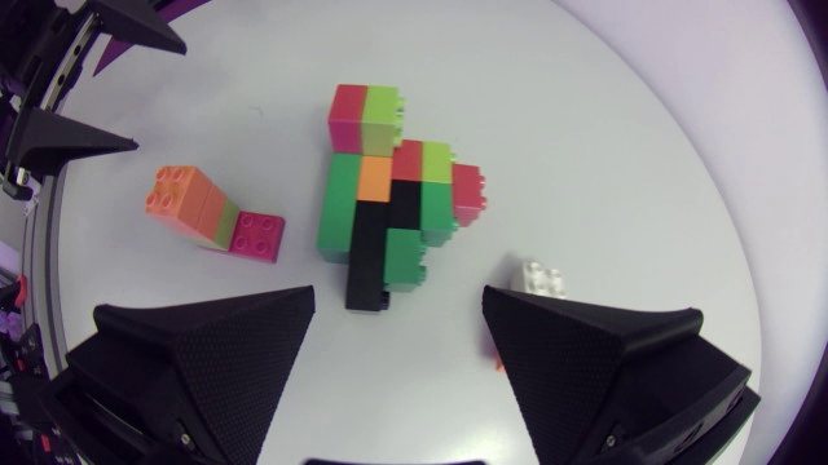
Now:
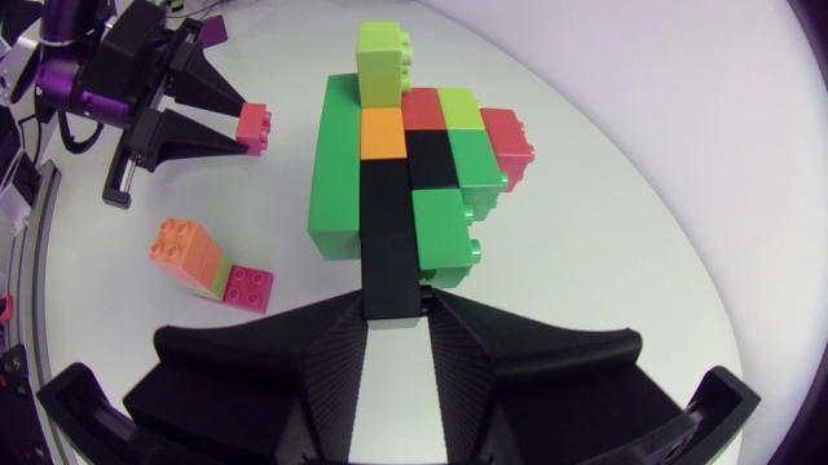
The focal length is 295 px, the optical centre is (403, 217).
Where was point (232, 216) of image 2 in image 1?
[241, 158]
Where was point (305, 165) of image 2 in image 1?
[322, 100]
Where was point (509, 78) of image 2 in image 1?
[543, 15]
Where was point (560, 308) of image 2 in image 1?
[598, 264]
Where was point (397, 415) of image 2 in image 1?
[416, 377]
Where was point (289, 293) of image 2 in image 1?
[301, 239]
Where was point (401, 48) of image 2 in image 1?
moved
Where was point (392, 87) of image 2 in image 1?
moved
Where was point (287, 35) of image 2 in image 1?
out of view
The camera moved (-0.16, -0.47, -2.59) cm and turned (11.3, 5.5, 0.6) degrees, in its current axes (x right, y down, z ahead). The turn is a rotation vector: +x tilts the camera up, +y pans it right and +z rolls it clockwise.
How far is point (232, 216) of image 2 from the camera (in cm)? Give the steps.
Match in image 1: (241, 158)
Lens distortion: too large to triangulate
Depth by eye ≈ 23.0 cm
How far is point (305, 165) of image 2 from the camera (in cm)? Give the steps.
Match in image 1: (322, 100)
Lens distortion: too large to triangulate
Depth by eye ≈ 27.5 cm
